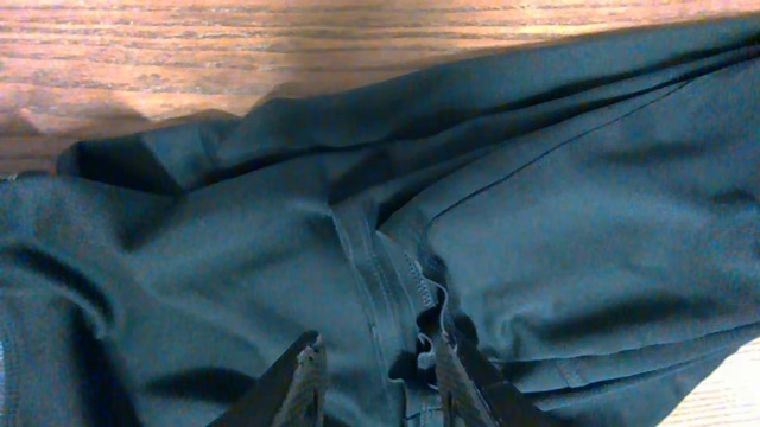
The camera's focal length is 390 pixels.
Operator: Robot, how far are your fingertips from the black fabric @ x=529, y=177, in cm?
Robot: Close to 12.4 centimetres.
